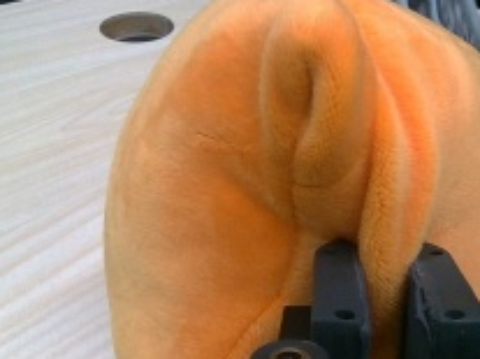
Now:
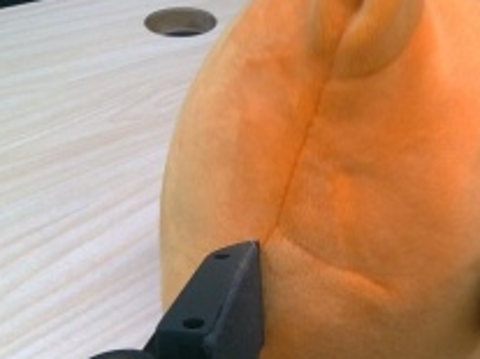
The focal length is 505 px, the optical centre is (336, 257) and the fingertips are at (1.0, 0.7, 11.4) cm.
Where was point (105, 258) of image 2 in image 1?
[54, 270]
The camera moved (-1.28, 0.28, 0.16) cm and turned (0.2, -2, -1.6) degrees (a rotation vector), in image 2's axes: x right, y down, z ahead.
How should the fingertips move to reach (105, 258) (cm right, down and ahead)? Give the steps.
Match in image 1: (54, 270)
Lens distortion: small
With the camera's turn undone = (54, 270) rotated by (-0.2, 2, 1.6) degrees = (76, 264)
Shift in x = 76 − 105 = -29 px
Pixels from centre = 76 − 336 = -260 px
Depth = (focal length × move right − pixels from centre × move ahead) ÷ shift = (505 × (-1.28) − (-260) × 0.16) ÷ (-29) = (-646.4 − (-41.6)) ÷ (-29) = -604.8 ÷ (-29) = 20.9 cm
Right of the camera = (x − centre x) × depth ÷ focal length = (105 − 336) × 20.9 ÷ 505 = -9.6 cm
Down from the camera = (y − centre y) × depth ÷ focal length = (258 − 257) × 20.9 ÷ 505 = 0.0 cm
Offset = (right, down, depth) − fingertips = (-9.6, 0.0, 20.9) − (1.0, 0.7, 11.4) = (-10.6, -0.7, 9.5) cm
Between the fingers? no
